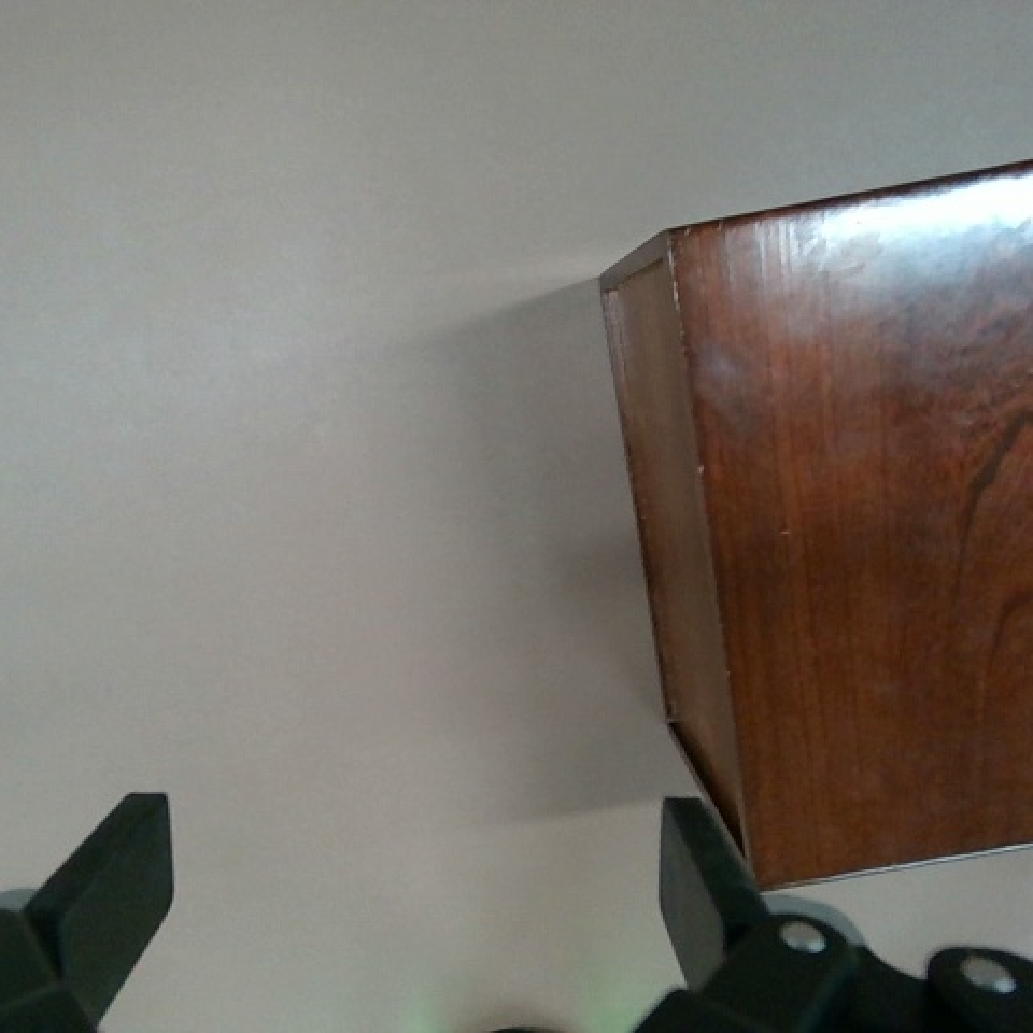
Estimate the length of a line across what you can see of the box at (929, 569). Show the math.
Actual size ≈ 33.6 cm
Opposite edges: (870, 195), (973, 848)
Apparent size = √((973 - 870)² + (848 - 195)²) = 661 px
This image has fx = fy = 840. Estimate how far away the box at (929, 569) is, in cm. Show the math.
Depth = focal length · actual size / apparent size = 840 · 33.6 / 661 = 42.7 cm
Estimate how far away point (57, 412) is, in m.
0.609
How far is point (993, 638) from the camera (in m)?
0.416
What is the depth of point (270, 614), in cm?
63.6
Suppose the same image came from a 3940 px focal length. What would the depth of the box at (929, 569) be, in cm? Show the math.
Depth = focal length · actual size / apparent size = 3940 · 33.6 / 661 = 200.3 cm
